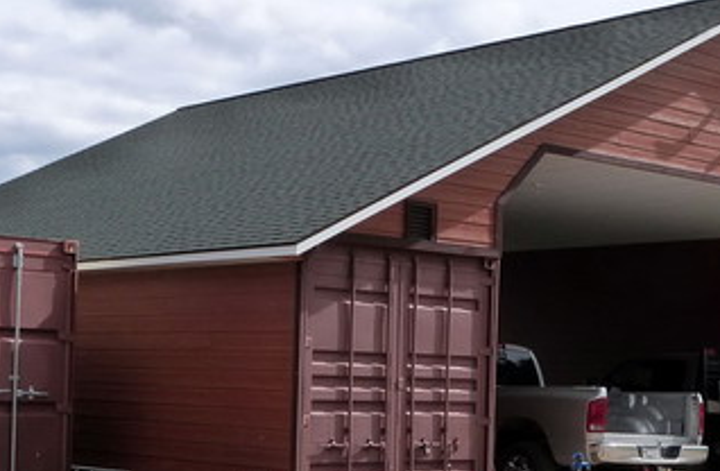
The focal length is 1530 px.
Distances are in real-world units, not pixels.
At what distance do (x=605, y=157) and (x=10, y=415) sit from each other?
22.2 ft

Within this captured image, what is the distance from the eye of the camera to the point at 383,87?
20.6m

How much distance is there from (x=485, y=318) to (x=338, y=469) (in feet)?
7.74

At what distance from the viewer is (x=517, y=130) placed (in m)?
15.2

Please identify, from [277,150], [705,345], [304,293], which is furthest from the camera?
[705,345]

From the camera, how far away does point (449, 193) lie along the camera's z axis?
15.1 m

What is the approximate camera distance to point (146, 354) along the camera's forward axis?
52.9ft

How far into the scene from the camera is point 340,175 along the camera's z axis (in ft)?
51.6

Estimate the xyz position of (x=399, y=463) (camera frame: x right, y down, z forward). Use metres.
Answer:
(0.39, 2.23, 14.91)

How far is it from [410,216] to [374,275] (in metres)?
0.70

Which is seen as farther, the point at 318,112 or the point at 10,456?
the point at 318,112

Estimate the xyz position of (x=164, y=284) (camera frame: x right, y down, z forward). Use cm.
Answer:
(-204, 51, 1592)

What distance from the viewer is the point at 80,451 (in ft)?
56.3

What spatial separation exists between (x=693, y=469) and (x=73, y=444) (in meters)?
6.90

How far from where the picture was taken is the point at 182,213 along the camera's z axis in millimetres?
17092

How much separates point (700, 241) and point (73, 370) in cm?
1202

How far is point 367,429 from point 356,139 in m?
4.10

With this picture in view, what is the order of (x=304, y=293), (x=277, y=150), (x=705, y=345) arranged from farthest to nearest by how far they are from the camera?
(x=705, y=345) → (x=277, y=150) → (x=304, y=293)

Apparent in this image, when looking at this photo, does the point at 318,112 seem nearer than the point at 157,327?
No

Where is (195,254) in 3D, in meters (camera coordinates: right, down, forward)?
(-1.60, 0.19, 14.87)

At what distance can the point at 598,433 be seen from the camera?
15.9 m

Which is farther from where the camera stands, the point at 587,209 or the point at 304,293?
the point at 587,209

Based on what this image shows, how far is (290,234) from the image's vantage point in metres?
13.9
